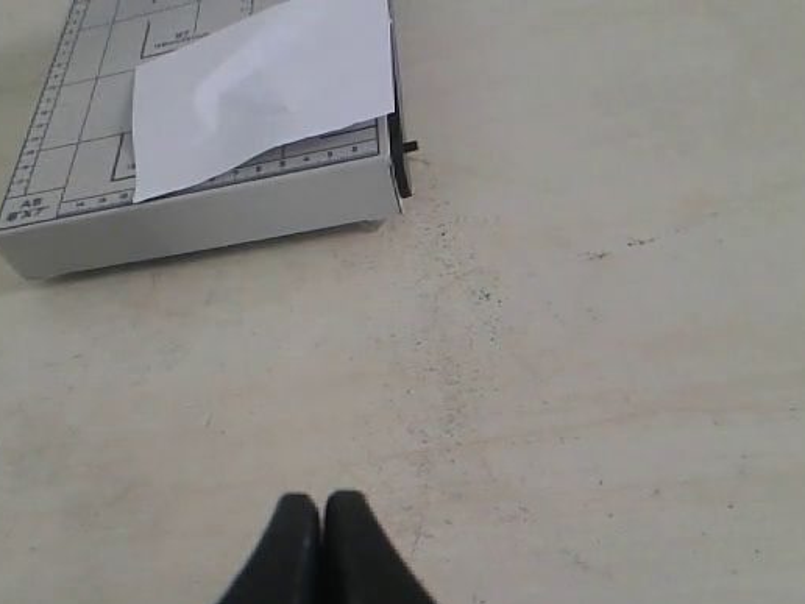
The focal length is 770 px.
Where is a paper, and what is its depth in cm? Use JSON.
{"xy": [298, 71], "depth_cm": 34.1}
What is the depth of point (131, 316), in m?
0.340
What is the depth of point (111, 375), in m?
0.323
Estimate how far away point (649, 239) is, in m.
0.293
